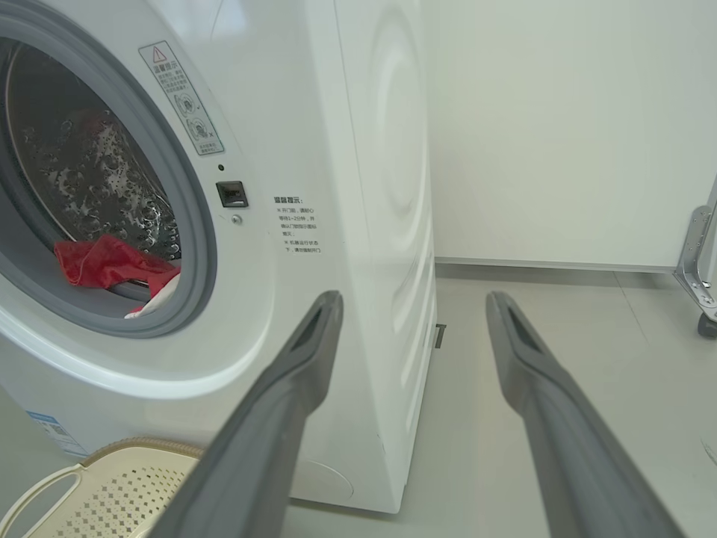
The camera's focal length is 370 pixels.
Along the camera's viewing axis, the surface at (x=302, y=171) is 10.8 inches out.
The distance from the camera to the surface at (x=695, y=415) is 22.0 inches.
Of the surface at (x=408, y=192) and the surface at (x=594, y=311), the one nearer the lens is the surface at (x=408, y=192).
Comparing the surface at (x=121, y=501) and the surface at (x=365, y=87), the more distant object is the surface at (x=121, y=501).
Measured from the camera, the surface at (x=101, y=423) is 22.1 inches away.
